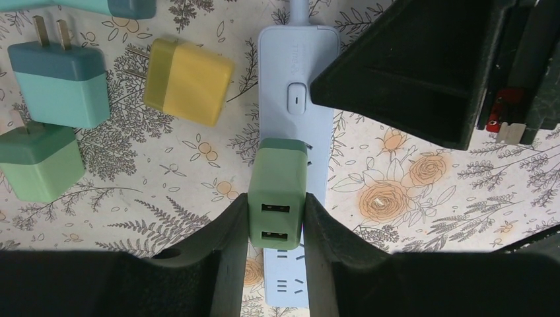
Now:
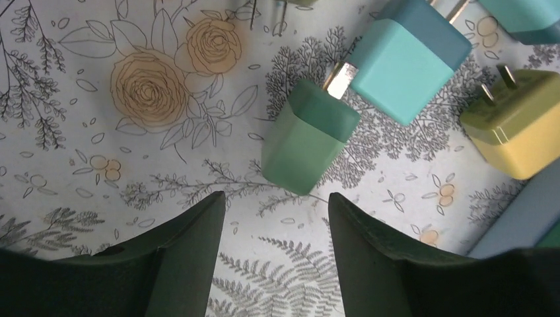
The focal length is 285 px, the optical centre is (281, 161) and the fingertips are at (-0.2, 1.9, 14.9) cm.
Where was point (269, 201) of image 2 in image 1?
[92, 200]
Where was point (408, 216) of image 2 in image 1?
[193, 178]
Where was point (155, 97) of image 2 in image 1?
out of view
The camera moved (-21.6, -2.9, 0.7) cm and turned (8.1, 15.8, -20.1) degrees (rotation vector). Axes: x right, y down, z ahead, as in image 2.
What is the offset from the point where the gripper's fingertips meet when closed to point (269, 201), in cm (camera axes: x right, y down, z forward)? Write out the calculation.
In image 1: (92, 200)
Lens distortion: small
Without the rotation = (92, 200) rotated by (-8.1, -15.8, 20.1) degrees = (-65, 153)
Parallax in x = -65 - 269 = -334 px
Pixels from centre = -65 - 281 = -346 px
Depth = (focal length × move right - pixels from centre × move ahead) / parallax = (285 × (-21.6) - (-346) × 0.7) / (-334) = (-6156 - (-242.2)) / (-334) = -5913.8 / (-334) = 17.7 cm
Right of the camera = (x - centre x) × depth / focal length = (269 - 281) × 17.7 / 285 = -0.7 cm
Down from the camera = (y - centre y) × depth / focal length = (201 - 161) × 17.7 / 285 = 2.5 cm
Offset = (right, down, depth) - fingertips = (-0.7, 2.5, 17.7) - (-0.2, 1.9, 14.9) = (-0.5, 0.6, 2.8) cm
Between the fingers? no
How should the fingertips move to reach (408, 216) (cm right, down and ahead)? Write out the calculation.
In image 1: (193, 178)
Lens distortion: small
Without the rotation = (193, 178) rotated by (-8.1, -15.8, 20.1) degrees = (88, 172)
Parallax in x = 88 - 408 = -320 px
Pixels from centre = 88 - 281 = -193 px
Depth = (focal length × move right - pixels from centre × move ahead) / parallax = (285 × (-21.6) - (-193) × 0.7) / (-320) = (-6156 - (-135.1)) / (-320) = -6020.9 / (-320) = 18.8 cm
Right of the camera = (x - centre x) × depth / focal length = (408 - 281) × 18.8 / 285 = 8.4 cm
Down from the camera = (y - centre y) × depth / focal length = (216 - 161) × 18.8 / 285 = 3.6 cm
Offset = (right, down, depth) - fingertips = (8.4, 3.6, 18.8) - (-0.2, 1.9, 14.9) = (8.6, 1.7, 3.9) cm
Between the fingers? no
